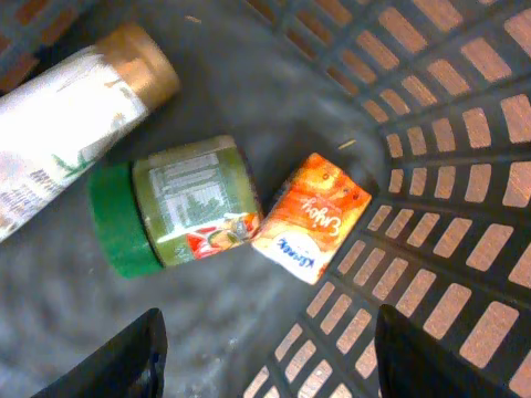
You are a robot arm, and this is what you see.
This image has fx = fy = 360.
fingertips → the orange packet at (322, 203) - 0.154 m
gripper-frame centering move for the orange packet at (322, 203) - right by 0.034 m, down by 0.037 m
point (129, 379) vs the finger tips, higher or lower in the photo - lower
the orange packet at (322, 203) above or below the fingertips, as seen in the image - above
